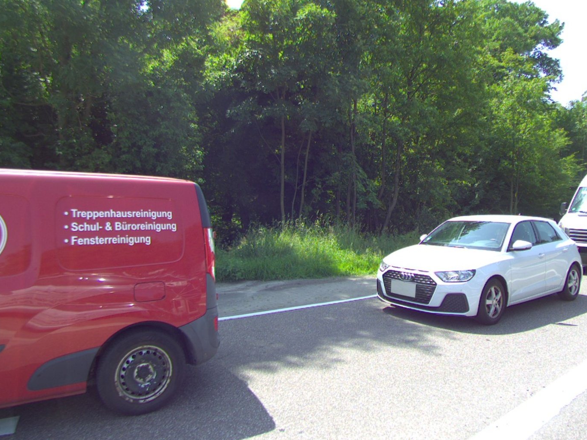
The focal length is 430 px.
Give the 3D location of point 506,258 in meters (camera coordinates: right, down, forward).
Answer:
(2.91, 0.50, 5.79)

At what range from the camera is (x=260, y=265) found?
30.9ft

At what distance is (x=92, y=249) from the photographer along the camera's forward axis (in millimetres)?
3054

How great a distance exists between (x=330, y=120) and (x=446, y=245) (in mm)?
9726

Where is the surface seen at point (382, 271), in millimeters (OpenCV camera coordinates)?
(1319, 736, 6293)

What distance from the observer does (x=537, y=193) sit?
32.7 metres

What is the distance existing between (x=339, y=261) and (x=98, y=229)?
25.1ft

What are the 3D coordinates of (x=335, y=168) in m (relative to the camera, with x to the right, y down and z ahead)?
(1.68, -1.97, 16.82)

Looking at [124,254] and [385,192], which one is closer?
[124,254]

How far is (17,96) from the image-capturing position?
35.9ft

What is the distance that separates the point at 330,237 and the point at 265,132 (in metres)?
8.31

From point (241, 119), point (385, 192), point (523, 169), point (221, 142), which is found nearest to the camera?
point (241, 119)

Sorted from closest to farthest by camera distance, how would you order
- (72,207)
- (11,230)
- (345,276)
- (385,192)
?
(11,230)
(72,207)
(345,276)
(385,192)

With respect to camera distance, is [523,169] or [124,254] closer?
[124,254]

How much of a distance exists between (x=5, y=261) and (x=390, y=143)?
20378mm

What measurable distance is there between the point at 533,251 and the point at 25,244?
6.32m

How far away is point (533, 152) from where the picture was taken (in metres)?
30.1

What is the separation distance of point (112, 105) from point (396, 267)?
8.85 metres

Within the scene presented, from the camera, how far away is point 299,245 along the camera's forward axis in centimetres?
1110

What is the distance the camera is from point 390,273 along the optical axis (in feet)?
20.5

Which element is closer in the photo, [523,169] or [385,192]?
[385,192]

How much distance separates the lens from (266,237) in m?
11.3

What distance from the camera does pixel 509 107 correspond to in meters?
30.7
